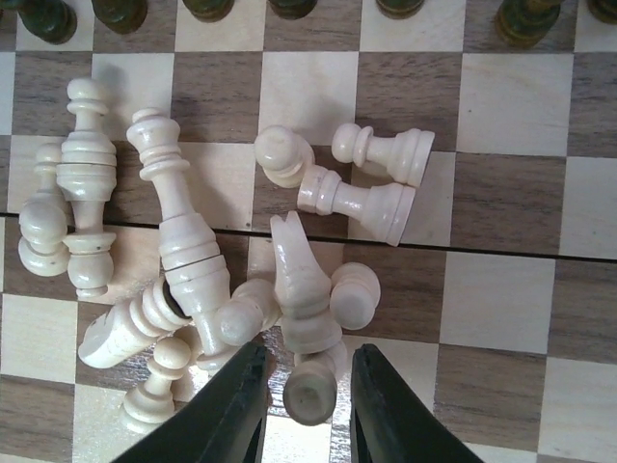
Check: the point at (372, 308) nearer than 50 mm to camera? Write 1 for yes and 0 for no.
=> 0
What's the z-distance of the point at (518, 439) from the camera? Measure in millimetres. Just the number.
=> 111
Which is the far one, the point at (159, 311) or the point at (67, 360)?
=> point at (67, 360)
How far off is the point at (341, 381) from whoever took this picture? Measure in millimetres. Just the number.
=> 119
